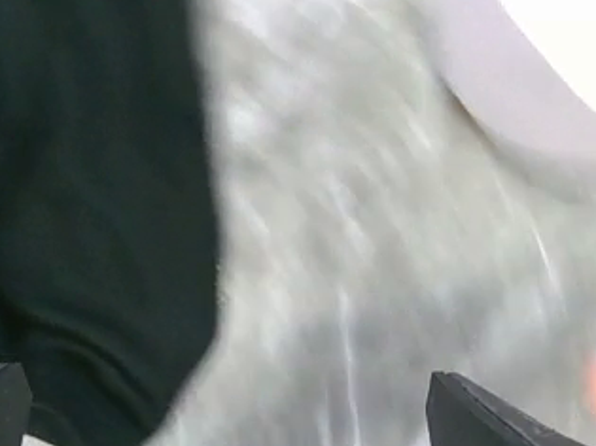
Prompt: what's the real distance the spot at (214, 159) to the spot at (371, 55)
A rough figure will do.
Response: approx 0.08 metres

Prompt: the spot at (371, 55) further than 0.1 metres from cam
Response: yes

Prompt: I'd like the distance from the camera to the spot at (298, 310). A rough figure will do.
Response: 0.31 metres, roughly.

